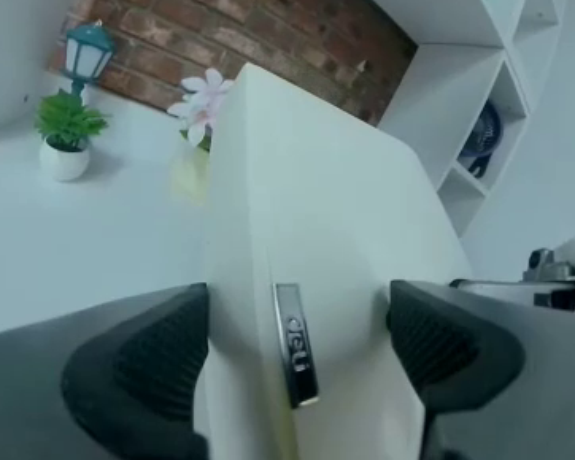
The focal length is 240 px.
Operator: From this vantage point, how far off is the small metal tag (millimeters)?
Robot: 75
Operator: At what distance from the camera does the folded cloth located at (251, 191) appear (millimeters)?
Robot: No folded cloth in view
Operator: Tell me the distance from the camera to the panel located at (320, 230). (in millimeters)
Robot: 96
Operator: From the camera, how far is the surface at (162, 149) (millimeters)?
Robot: 391
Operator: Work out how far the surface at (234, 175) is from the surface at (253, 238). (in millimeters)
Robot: 29
